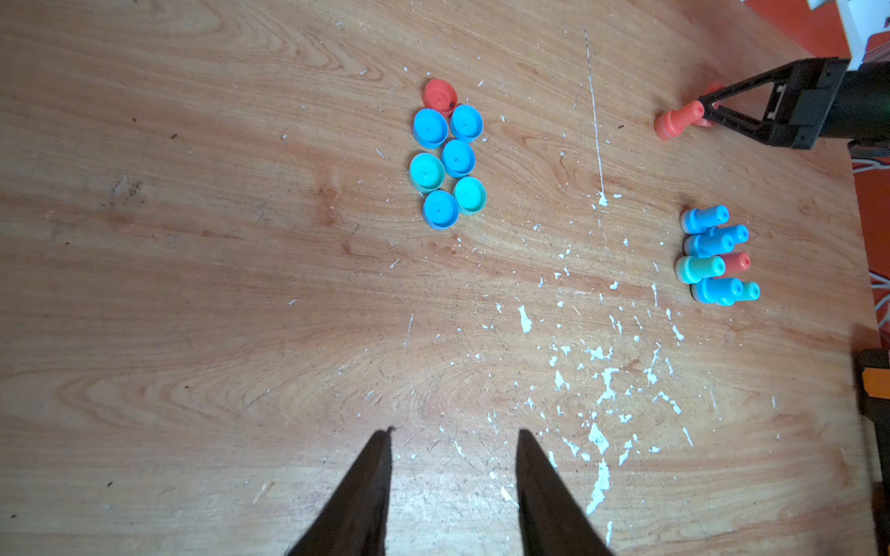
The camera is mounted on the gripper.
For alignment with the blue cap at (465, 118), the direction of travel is right.
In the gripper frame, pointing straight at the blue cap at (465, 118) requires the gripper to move up.
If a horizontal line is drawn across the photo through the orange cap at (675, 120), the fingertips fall below it.
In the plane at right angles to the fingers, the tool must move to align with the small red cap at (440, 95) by 0.7 centimeters left and 9.1 centimeters up.
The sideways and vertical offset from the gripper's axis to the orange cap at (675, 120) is 23.4 centimeters right and 7.1 centimeters up.
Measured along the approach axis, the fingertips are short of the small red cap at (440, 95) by 21.4 centimeters.
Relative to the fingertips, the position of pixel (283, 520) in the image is lower.
